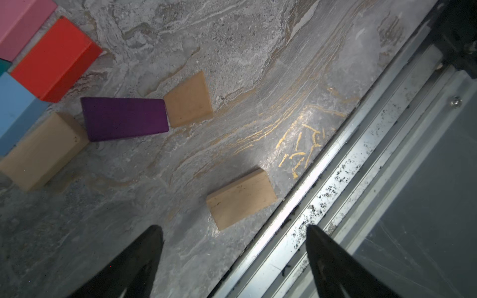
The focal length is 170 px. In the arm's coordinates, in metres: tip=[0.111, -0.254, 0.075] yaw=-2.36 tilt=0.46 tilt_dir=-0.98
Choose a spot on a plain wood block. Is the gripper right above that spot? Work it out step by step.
Plain wood block: at (241, 198)
Going straight down, the gripper lands at: (229, 200)
Error right in the picture ≈ 0.012 m
Error up in the picture ≈ 0.001 m
Picture right, in the arm's axes = (cos(yaw), sin(yaw)) = (cos(-2.36), sin(-2.36)) = (-0.710, -0.704)
Picture up, in the arm's axes = (-sin(yaw), cos(yaw)) = (0.704, -0.710)
Move = error right × picture right + error up × picture up = 0.012 × (-0.710, -0.704) + 0.001 × (0.704, -0.710) = (-0.008, -0.009) m
Goal = tip + move = (0.111, -0.254) + (-0.008, -0.009) = (0.103, -0.263) m
Distance to move = √((-0.008)² + (-0.009)²) = 0.012 m
Lined up (within 0.02 m)? 0.012 < 0.02, so yes
